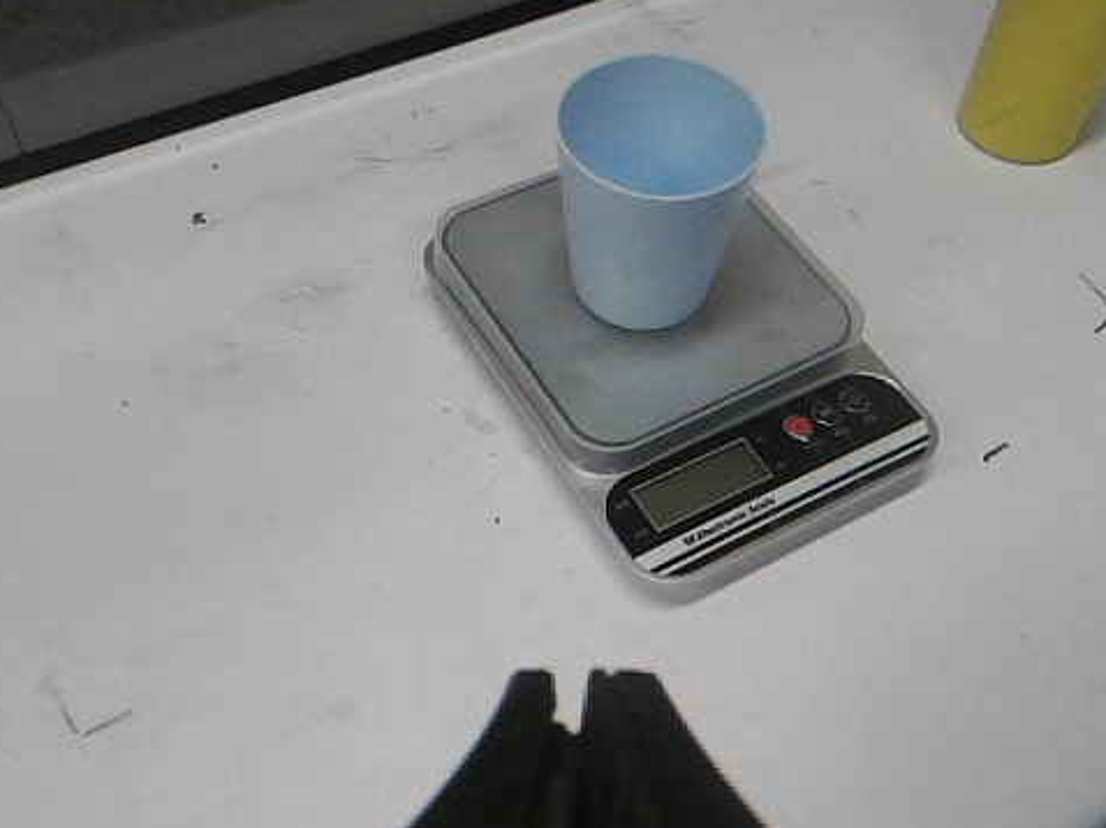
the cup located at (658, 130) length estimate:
10.0 cm
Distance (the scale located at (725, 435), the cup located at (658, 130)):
12.0 cm
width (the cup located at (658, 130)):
6.5 cm
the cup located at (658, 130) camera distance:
43.3 cm
